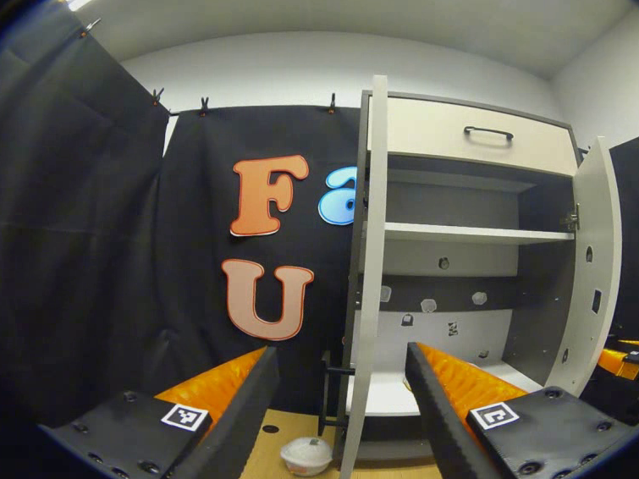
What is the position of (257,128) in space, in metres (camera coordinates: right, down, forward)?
(-0.245, -0.479, 0.939)

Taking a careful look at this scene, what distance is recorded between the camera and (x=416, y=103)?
1.542 ft

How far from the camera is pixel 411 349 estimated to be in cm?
13.9

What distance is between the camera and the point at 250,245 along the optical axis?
2.864 ft

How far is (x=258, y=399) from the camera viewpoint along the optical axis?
0.108 metres

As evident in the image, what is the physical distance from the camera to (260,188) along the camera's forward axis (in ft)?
2.901

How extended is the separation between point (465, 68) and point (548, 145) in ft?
6.138

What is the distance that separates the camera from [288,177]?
2.881 ft

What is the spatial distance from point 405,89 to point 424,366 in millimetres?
2004

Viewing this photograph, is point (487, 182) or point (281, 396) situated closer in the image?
point (487, 182)

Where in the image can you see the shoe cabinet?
(476, 239)

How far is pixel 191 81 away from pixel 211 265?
1.819 meters

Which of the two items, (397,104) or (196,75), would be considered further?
(196,75)

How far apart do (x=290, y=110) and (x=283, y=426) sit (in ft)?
4.223

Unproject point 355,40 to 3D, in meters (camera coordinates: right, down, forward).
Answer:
(0.250, -1.836, 1.622)

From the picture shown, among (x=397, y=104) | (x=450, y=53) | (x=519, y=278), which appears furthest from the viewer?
(x=450, y=53)

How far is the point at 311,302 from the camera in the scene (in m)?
0.845

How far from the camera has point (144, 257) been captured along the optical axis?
0.790 m
